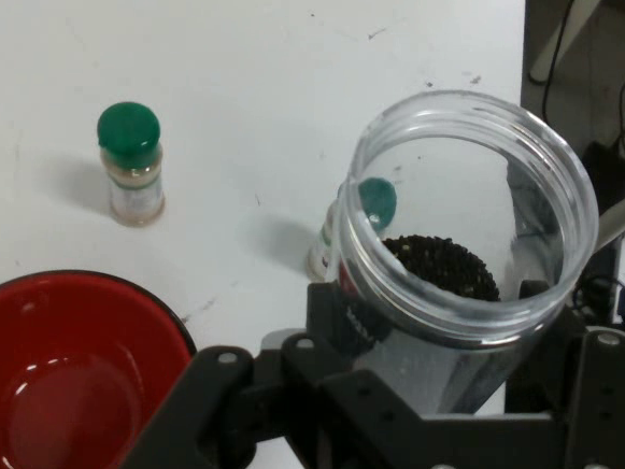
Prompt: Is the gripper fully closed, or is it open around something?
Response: It is partly open, with its fingers around a clear container.

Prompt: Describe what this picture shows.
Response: A black gripper holds a clear open jar with dark granules inside over a white table, with a red bowl and two small green-capped bottles nearby.

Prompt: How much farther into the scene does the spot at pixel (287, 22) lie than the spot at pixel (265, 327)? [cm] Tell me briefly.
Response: by 13.3 cm

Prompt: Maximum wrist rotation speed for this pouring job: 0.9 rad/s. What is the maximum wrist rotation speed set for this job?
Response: The maximum wrist rotation speed is 0.9 rad/s.

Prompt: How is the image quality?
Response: Fairly soft and slightly grainy, with adequate indoor light.

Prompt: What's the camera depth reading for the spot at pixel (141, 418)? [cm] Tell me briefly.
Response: About 40.8 cm.

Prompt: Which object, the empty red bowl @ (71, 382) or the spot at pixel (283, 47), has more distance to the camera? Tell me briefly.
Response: Probably the spot at pixel (283, 47).

